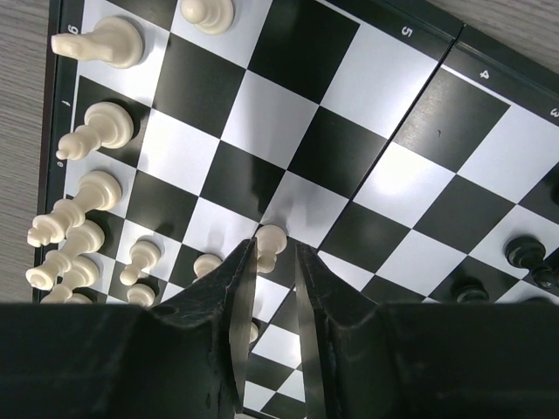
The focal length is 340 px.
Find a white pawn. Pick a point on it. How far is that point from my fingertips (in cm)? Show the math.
Where the fingertips would meet: at (274, 250), depth ≈ 14.9 cm
White pawn: at (100, 192), depth ≈ 15.6 cm
Forward = object depth - fingertip depth = 15.6 - 14.9 = 0.7 cm
Right of the fingertips ≈ -8.0 cm
Down from the fingertips ≈ -2.6 cm
Total distance = √(forward² + right² + down²) = √(0.7² + (-8.0)² + (-2.6)²) = 8.4 cm
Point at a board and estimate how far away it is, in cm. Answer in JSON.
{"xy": [373, 128], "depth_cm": 13.7}
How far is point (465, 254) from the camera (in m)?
0.163
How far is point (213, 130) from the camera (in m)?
0.145
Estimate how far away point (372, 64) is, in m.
0.125
